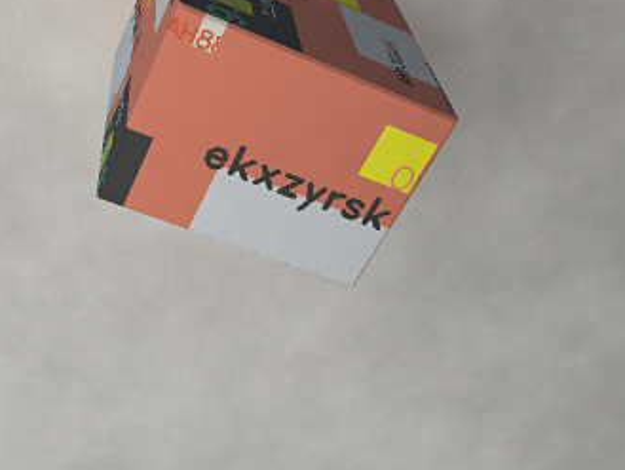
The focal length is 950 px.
- Determine whether the box at (268, 99) is located at a distance greater than 130 millimeters from the camera. Answer yes or no.
- yes
- Tell me the distance between the point at (492, 149) and the box at (268, 99). Roughly is fine.
- around 133 millimeters
- distance camera the point at (492, 149)
Roughly is fine.
- around 324 millimeters
- So which is further, the point at (247, 202) or the point at (219, 309)?
- the point at (219, 309)
- What's the distance from my viewpoint to the point at (485, 263)? Roughly is fine.
- around 351 millimeters
- Which is nearer in depth, the point at (122, 240) or the point at (359, 406)?
- the point at (122, 240)
- What is the distance between the camera and the point at (451, 78)? Roughly is fine.
- around 308 millimeters
- Any idea how far the point at (359, 406) is from the point at (219, 309)? Roughly is fine.
- around 76 millimeters
